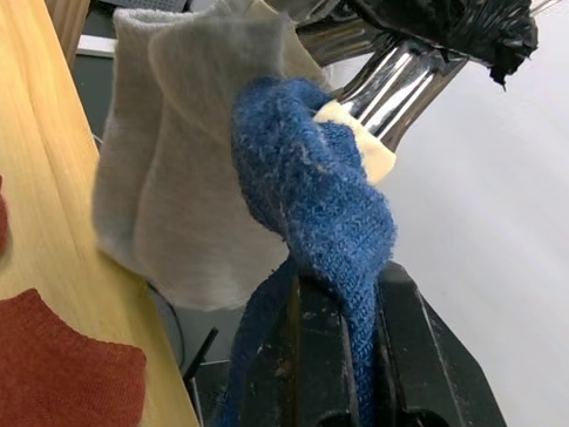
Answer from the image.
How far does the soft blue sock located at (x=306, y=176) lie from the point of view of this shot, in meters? 0.080 m
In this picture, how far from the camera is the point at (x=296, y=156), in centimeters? 8.3 cm
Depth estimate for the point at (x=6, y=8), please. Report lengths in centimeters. 34.5 cm
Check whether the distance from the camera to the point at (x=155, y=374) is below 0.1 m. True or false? false
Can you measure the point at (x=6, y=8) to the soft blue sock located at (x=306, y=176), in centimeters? 36.6 cm
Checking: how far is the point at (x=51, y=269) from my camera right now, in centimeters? 24.6 cm
